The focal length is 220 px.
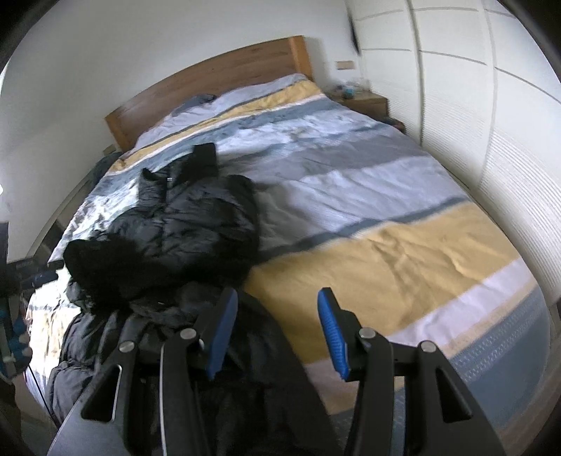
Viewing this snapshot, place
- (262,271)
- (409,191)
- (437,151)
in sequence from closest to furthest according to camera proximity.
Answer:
(262,271) < (409,191) < (437,151)

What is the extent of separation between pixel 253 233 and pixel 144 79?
193.3 cm

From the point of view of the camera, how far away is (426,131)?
1059mm

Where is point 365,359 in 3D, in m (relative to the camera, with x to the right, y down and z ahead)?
(0.032, 0.045, 0.064)

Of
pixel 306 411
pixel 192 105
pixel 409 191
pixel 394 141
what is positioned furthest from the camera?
pixel 192 105

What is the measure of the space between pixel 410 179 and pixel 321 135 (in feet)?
1.20

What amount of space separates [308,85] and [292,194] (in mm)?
1136

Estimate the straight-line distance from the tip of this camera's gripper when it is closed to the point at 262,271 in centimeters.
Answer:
21.8

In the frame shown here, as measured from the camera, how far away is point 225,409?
174 mm

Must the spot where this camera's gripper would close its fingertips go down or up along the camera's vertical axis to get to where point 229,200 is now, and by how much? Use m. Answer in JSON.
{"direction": "up", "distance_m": 0.099}

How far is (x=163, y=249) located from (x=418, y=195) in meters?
0.50

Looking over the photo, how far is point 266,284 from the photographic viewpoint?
0.33 metres

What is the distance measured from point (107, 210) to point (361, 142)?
1.08m

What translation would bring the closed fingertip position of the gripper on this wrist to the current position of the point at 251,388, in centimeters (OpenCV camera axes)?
(-3.0, 13.2, 6.5)

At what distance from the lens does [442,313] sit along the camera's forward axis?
0.22m

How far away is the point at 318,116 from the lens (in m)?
0.85

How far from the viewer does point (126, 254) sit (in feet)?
0.97

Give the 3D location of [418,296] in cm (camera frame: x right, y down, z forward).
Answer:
(19.5, 8.4, 24.6)

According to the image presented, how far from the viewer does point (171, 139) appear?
4.090 feet

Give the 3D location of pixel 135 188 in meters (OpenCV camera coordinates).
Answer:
(-0.671, -0.226, 0.838)

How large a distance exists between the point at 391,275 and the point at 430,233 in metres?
0.12

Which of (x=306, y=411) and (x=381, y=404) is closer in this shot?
(x=381, y=404)

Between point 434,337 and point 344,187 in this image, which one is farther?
point 344,187

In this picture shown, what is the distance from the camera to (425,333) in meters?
0.21

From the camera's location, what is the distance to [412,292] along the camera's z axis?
25.2 centimetres

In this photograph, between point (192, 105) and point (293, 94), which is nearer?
point (293, 94)

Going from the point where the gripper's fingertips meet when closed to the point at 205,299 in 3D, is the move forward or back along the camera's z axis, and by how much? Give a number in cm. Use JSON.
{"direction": "forward", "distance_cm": 11.1}
